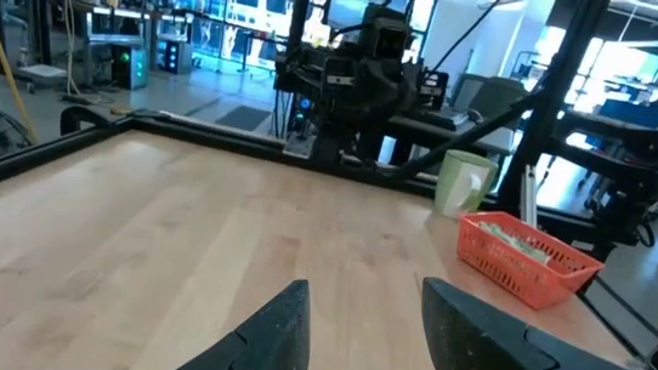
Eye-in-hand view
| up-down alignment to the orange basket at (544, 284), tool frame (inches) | 6.3 down |
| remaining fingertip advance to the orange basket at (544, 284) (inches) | 11.6 |
